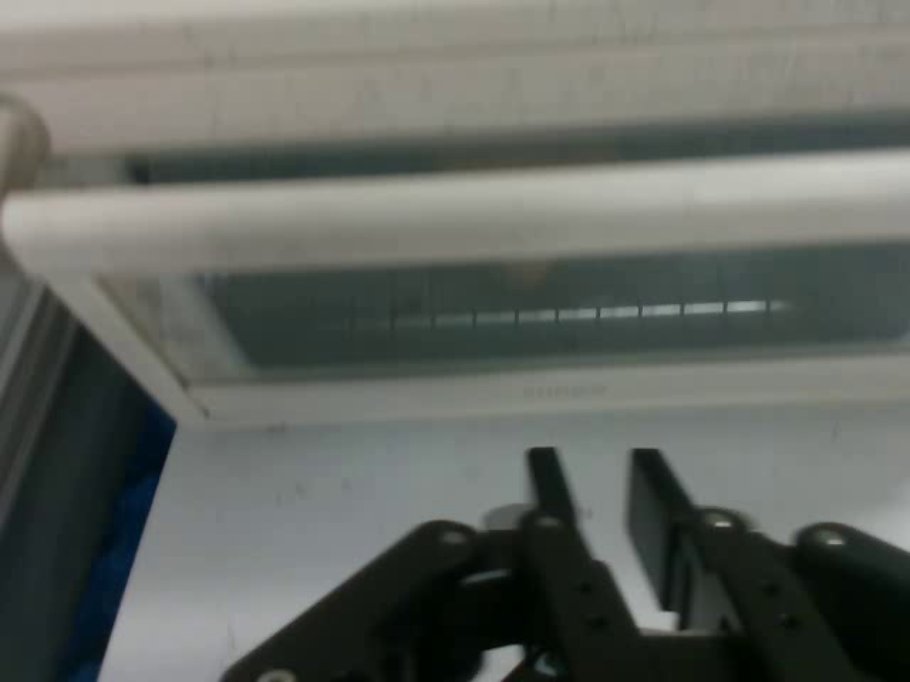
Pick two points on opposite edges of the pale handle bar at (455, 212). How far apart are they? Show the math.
Physical size ≈ 2.4 cm
Opposite edges: (454, 174), (458, 261)
Apparent size = √((458 − 454)² + (261 − 174)²) = 87 px
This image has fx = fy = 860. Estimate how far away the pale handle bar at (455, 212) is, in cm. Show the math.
Depth = focal length × physical size ÷ apparent size = 860 × 2.4 ÷ 87 = 23.7 cm
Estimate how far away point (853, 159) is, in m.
0.236
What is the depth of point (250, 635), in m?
0.470
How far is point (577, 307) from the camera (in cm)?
51.8
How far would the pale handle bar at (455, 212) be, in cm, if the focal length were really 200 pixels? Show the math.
Depth = focal length × physical size ÷ apparent size = 200 × 2.4 ÷ 87 = 5.5 cm
